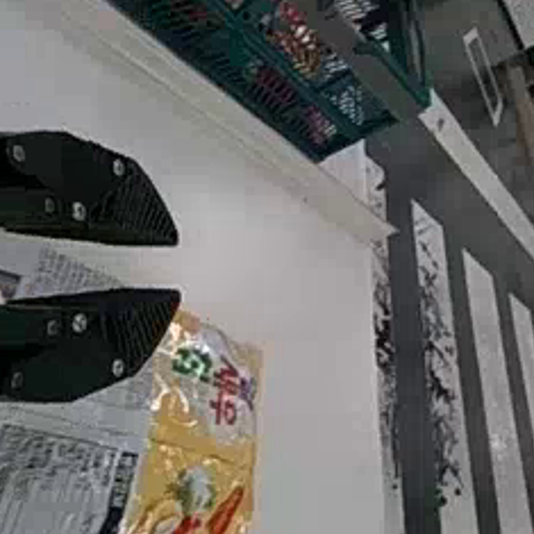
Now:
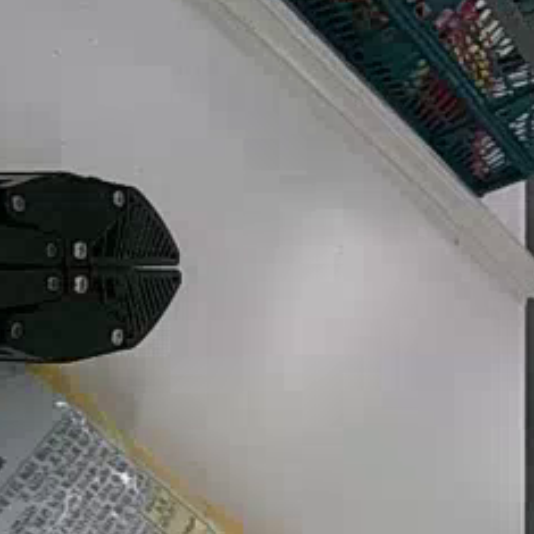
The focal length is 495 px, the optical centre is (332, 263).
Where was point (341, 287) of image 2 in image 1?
[207, 248]
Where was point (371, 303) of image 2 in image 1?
[234, 258]
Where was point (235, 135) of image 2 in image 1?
[98, 132]
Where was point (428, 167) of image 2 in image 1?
[270, 142]
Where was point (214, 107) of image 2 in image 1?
[77, 111]
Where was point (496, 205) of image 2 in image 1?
[338, 166]
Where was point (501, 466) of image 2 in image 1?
[356, 373]
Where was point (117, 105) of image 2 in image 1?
out of view
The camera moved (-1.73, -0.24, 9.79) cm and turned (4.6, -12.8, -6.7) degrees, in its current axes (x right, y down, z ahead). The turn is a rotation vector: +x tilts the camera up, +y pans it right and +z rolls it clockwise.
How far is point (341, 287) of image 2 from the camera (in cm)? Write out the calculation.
Match in image 1: (207, 248)
Lens distortion: small
Without the rotation = (207, 248) rotated by (-4.6, 12.8, 6.7) degrees = (320, 280)
Shift in x = 320 - 341 = -21 px
Pixels from centre = 320 - 332 = -12 px
Depth = (focal length * move right - pixels from centre * move ahead) / shift = (495 * (-1.73) - (-12) * 9.79) / (-21) = (-856.35 - (-117.48)) / (-21) = -738.87 / (-21) = 35.2 cm
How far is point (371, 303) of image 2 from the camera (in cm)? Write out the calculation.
Match in image 1: (234, 258)
Lens distortion: small
Without the rotation = (234, 258) rotated by (-4.6, 12.8, 6.7) degrees = (344, 293)
Shift in x = 344 - 371 = -27 px
Pixels from centre = 344 - 332 = 12 px
Depth = (focal length * move right - pixels from centre * move ahead) / shift = (495 * (-1.73) - 12 * 9.79) / (-27) = (-856.35 - 117.48) / (-27) = -973.83 / (-27) = 36.1 cm
